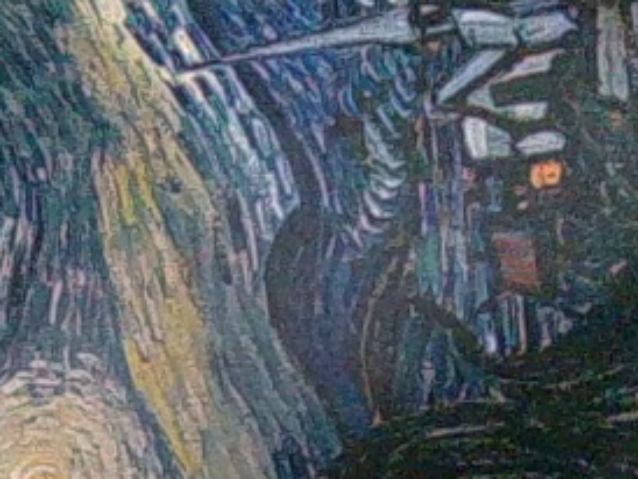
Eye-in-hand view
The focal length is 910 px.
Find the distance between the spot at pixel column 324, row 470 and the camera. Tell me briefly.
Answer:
The spot at pixel column 324, row 470 sits about 9.6 centimetres away.
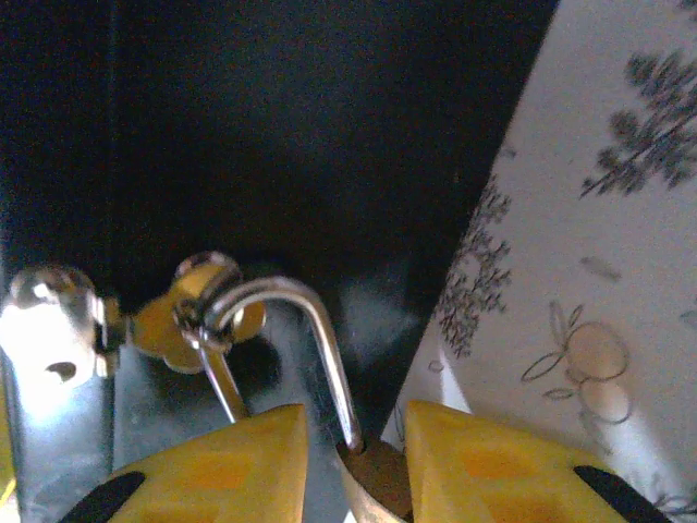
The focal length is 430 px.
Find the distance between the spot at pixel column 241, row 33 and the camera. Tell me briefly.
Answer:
The spot at pixel column 241, row 33 sits about 7.2 centimetres away.
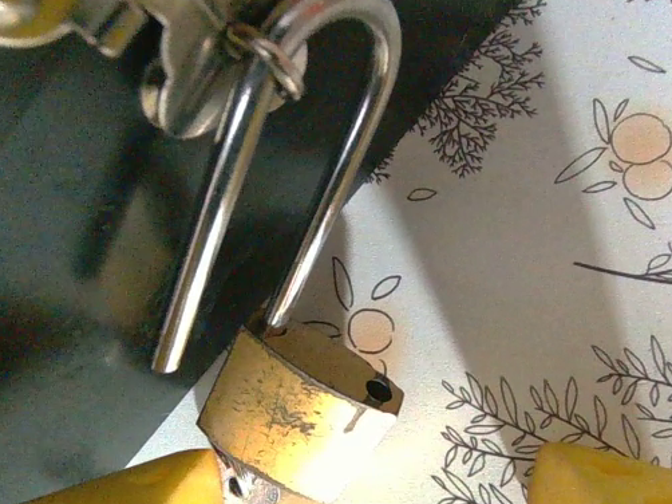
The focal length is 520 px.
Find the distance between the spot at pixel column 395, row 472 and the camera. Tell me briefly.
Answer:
The spot at pixel column 395, row 472 sits about 9.8 centimetres away.
